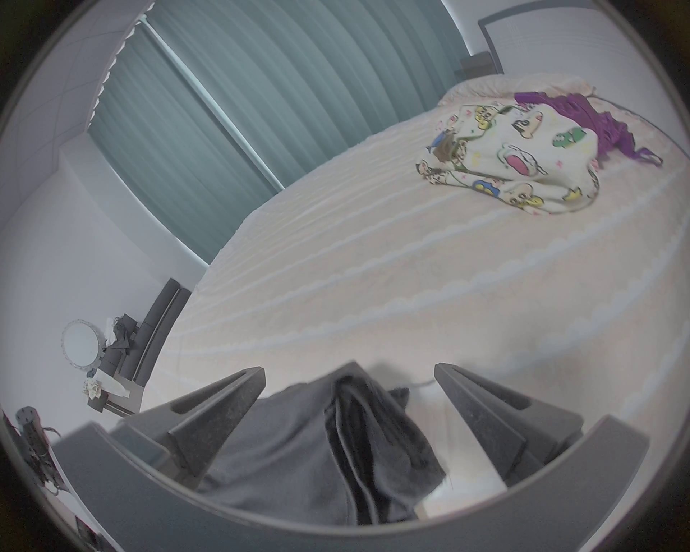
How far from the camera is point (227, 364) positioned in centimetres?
27.1

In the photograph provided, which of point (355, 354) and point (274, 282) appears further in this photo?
point (274, 282)

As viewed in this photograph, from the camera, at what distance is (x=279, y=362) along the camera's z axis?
0.704 ft

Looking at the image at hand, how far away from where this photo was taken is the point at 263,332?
0.889 ft

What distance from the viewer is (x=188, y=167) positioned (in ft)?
4.08

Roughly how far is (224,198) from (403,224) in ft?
6.21

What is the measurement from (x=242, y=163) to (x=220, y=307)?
1.43 meters

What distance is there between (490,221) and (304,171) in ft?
4.93

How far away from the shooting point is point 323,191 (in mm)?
586

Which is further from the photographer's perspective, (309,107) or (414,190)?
(309,107)

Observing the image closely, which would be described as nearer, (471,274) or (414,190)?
(471,274)

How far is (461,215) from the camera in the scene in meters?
0.21

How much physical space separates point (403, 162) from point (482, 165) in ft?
0.83

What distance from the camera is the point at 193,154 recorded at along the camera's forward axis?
1167mm

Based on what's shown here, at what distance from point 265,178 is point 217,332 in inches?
57.82

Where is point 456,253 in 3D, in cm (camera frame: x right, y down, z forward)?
(11.9, -2.4, 17.9)

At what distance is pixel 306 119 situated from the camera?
1062 mm

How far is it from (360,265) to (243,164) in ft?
5.39

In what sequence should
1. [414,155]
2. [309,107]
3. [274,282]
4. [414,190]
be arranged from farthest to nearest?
[309,107] > [414,155] > [274,282] > [414,190]

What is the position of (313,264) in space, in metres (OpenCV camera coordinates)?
(-0.052, -0.020, 0.314)

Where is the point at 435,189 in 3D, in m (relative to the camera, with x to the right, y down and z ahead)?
(0.149, -0.142, 0.269)

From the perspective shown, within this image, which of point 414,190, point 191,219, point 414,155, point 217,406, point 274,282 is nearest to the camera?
point 217,406

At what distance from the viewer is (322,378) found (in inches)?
6.59
